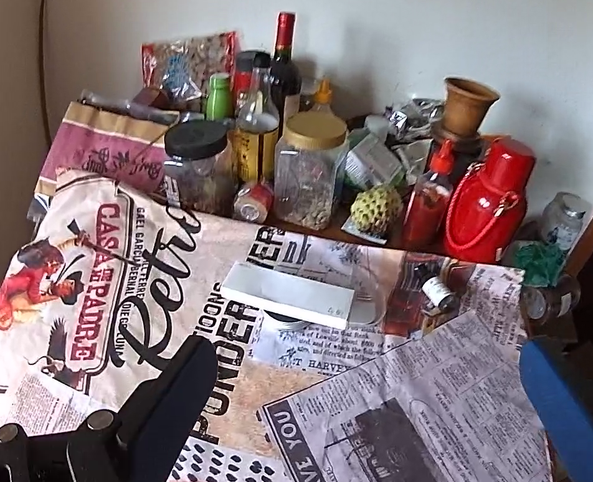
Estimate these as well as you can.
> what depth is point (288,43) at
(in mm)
557 millimetres.
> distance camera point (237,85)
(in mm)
639 millimetres.
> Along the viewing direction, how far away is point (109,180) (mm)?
524 millimetres.
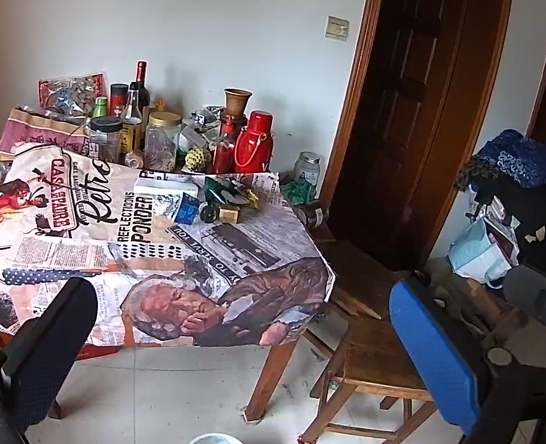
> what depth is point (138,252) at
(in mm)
649 millimetres.
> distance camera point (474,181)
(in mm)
1598 millimetres.
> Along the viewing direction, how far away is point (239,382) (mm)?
1234 millimetres.
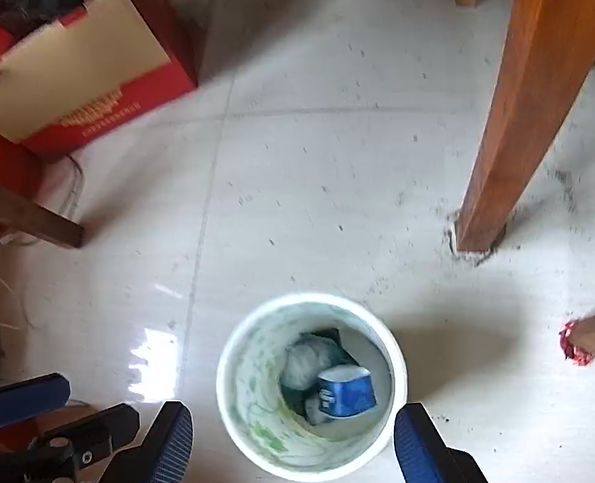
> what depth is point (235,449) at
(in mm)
539 millimetres.
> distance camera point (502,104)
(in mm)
267 millimetres.
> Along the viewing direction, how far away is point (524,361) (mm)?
491 millimetres.
